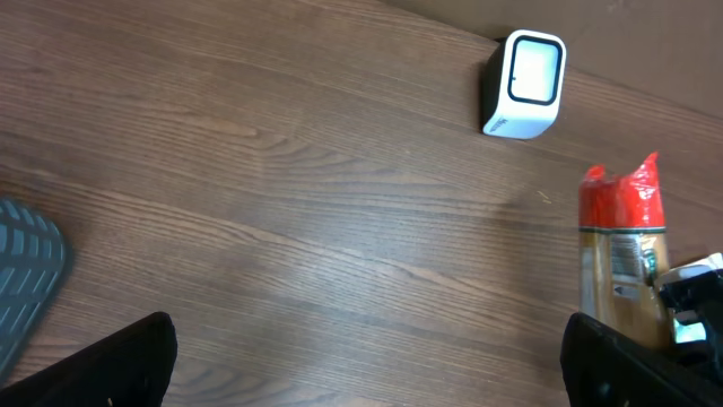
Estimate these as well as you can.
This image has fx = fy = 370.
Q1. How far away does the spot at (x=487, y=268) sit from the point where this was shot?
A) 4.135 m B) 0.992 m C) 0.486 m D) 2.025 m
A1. C

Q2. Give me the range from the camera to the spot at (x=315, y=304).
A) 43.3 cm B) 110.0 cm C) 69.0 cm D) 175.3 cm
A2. A

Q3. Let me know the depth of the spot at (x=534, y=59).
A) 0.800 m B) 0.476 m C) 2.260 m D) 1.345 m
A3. B

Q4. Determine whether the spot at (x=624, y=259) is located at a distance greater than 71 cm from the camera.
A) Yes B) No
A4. B

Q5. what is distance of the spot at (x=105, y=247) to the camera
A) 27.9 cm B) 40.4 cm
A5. B

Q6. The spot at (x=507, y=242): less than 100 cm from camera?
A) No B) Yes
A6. B

